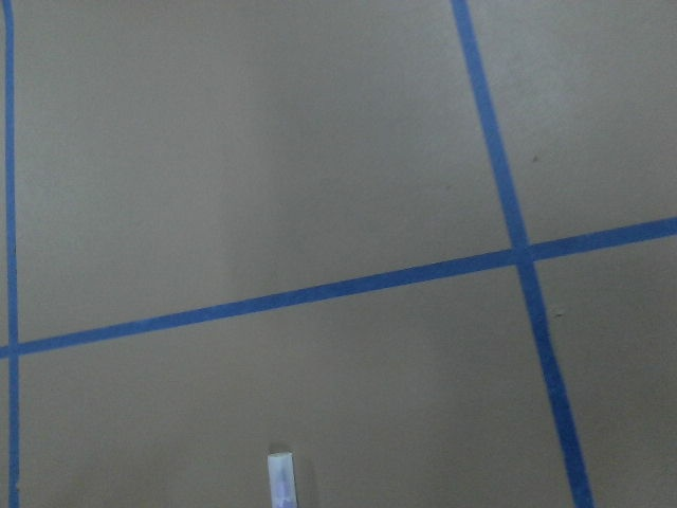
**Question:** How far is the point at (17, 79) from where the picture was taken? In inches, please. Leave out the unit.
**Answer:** 16.6

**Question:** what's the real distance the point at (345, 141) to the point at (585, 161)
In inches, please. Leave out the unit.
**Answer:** 5.7

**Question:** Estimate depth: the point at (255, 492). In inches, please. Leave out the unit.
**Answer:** 11.8

